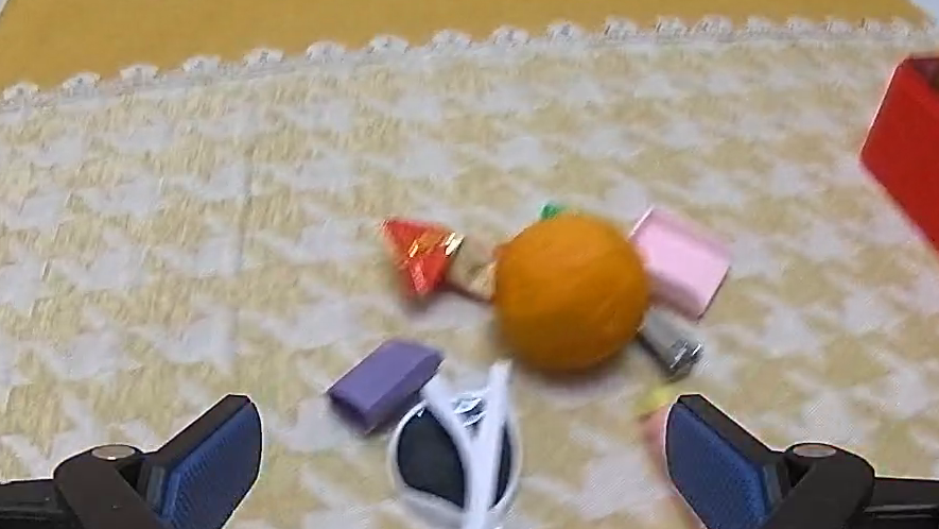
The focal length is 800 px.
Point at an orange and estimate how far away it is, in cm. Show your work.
Pixel: (569, 279)
Opposite edges: (498, 321), (641, 264)
Span in pixels = √((641 - 498)² + (321 - 264)²) = 154 px
Physical span ≈ 5.1 cm
Depth = focal length × physical span / span in pixels = 800 × 5.1 / 154 = 26.5 cm
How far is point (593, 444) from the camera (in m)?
0.260
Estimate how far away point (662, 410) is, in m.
0.273
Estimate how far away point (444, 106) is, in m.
0.398
